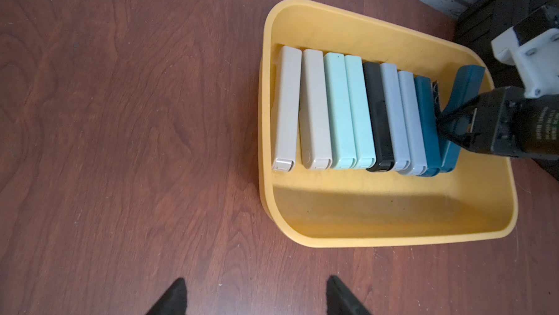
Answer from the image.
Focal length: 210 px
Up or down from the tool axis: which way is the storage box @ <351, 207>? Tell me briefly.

It's down.

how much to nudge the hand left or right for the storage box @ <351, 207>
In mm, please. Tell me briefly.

My estimate is 124 millimeters to the right.

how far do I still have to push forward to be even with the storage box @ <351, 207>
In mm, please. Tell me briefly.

163 millimeters from the fingertips.

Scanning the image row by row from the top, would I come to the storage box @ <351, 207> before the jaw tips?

Yes.

